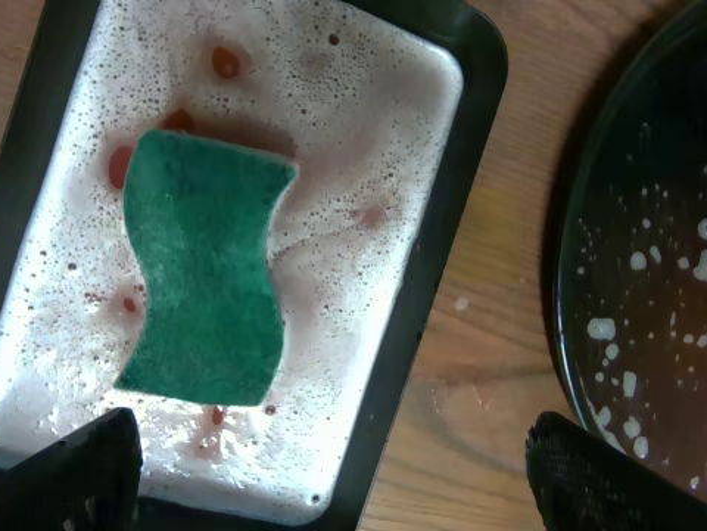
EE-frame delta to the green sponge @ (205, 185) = 2 inches to the left; 0 inches up; 5 inches forward
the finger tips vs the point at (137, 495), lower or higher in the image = higher
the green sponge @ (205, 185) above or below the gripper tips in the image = above
